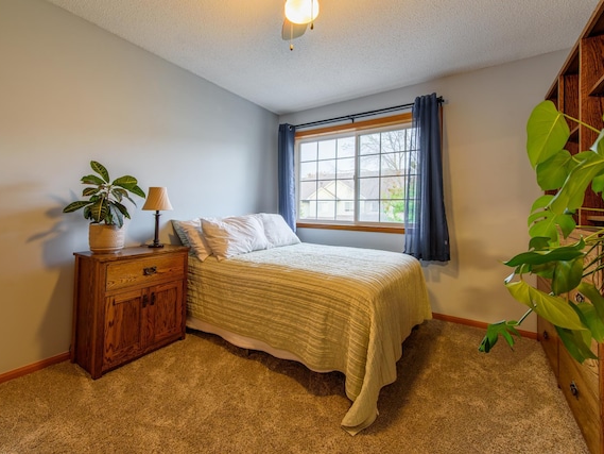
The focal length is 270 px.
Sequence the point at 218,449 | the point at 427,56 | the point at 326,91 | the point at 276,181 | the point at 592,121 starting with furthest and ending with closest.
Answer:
1. the point at 276,181
2. the point at 326,91
3. the point at 427,56
4. the point at 592,121
5. the point at 218,449

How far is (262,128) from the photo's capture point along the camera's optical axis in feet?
12.2

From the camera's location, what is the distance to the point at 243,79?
291 centimetres

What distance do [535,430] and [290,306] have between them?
1410mm

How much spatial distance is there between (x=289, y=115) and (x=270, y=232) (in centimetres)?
189

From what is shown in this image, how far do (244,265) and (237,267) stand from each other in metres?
0.06

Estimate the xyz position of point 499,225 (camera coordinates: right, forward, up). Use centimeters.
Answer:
(186, 269, 1)

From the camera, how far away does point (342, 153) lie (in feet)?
11.8

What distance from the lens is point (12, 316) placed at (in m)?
1.70

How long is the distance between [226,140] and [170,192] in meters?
0.98

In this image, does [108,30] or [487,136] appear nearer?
[108,30]

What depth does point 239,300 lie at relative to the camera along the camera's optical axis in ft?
6.72

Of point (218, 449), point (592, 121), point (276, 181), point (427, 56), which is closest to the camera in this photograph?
point (218, 449)

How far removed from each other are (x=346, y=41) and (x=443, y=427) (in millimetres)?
2705

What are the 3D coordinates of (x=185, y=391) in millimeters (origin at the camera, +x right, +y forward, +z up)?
(-715, 1640, -1003)

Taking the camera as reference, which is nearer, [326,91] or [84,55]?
[84,55]

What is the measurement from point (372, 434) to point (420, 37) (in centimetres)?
274

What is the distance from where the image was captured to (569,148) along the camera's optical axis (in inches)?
83.9

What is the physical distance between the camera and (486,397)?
171 centimetres

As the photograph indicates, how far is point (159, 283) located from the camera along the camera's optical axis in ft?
6.83

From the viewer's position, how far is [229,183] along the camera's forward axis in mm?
3265

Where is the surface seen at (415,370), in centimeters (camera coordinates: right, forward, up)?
(79, 197, -101)

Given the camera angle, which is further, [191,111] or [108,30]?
[191,111]
